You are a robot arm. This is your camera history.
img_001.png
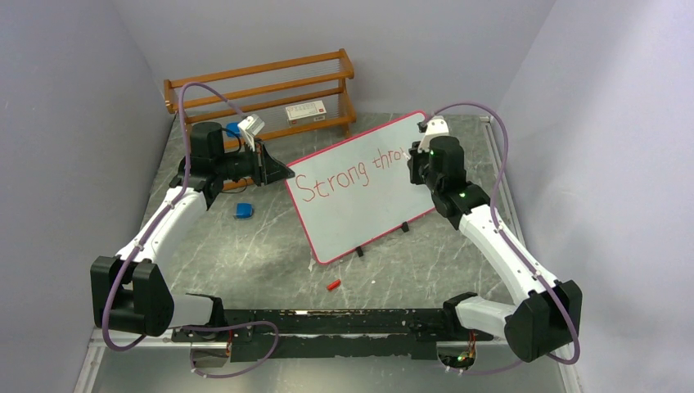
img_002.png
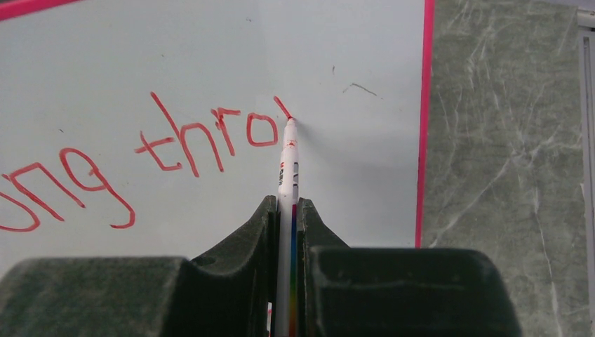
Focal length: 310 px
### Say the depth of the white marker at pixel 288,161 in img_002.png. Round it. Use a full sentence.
From the lens, the white marker at pixel 288,161 in img_002.png is about 16 cm away.

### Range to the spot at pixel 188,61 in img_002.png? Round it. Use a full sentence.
The photo places the spot at pixel 188,61 in img_002.png at a depth of 15 cm.

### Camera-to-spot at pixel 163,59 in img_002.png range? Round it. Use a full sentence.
Judging by eye, the spot at pixel 163,59 in img_002.png is 15 cm from the camera.

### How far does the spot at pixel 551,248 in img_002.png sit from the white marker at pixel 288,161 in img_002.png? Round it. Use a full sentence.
A straight line from the white marker at pixel 288,161 in img_002.png to the spot at pixel 551,248 in img_002.png would be 37 cm long.

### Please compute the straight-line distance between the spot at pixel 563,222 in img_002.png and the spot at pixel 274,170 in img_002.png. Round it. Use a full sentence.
The spot at pixel 563,222 in img_002.png and the spot at pixel 274,170 in img_002.png are 37 cm apart.

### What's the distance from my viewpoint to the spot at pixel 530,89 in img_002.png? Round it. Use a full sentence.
The estimated depth of the spot at pixel 530,89 in img_002.png from the camera is 41 cm.

